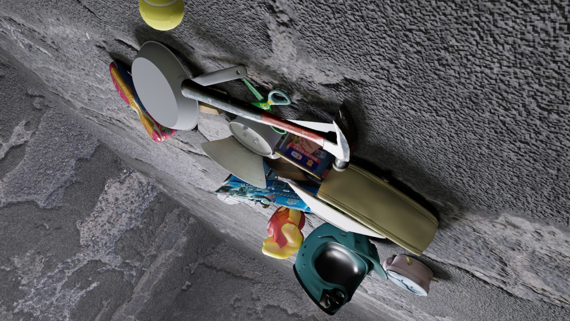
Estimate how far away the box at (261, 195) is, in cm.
102.2
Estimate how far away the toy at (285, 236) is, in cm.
119.8
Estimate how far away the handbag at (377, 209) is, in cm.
78.5
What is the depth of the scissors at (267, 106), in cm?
72.6
